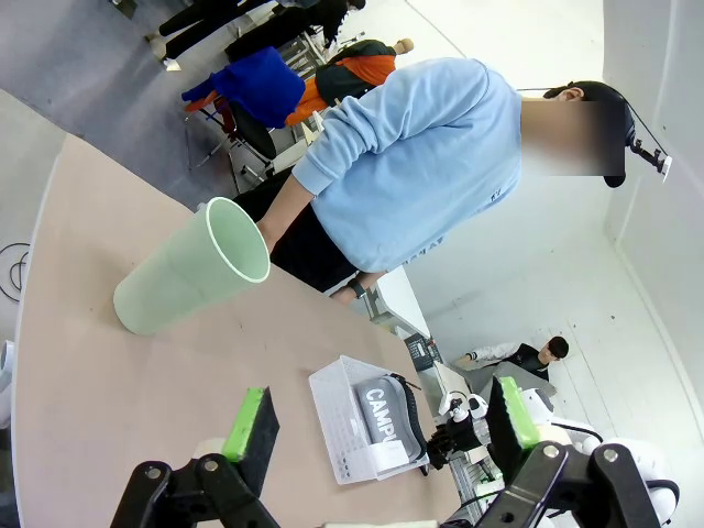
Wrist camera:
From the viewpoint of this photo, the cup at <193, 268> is 12.5 inches away.
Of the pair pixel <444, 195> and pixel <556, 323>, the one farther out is pixel <556, 323>.
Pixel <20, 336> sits 9.6 inches from the camera.
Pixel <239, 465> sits 4.1 inches from the camera.
